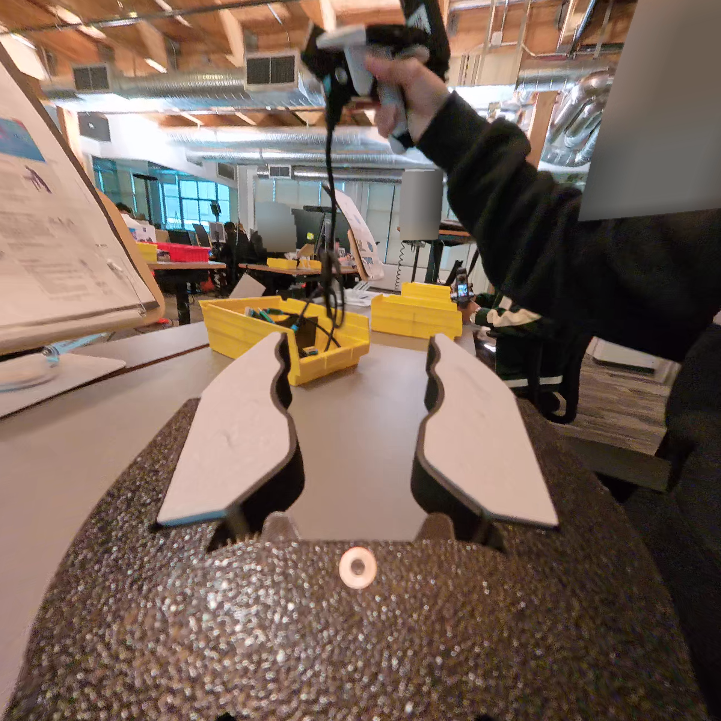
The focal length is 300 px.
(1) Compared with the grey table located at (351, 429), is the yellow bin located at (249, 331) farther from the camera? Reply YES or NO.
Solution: YES.
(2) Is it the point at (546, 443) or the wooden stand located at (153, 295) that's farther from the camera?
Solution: the wooden stand located at (153, 295)
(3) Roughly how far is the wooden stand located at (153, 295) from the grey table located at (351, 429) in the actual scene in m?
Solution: Close to 0.42 m.
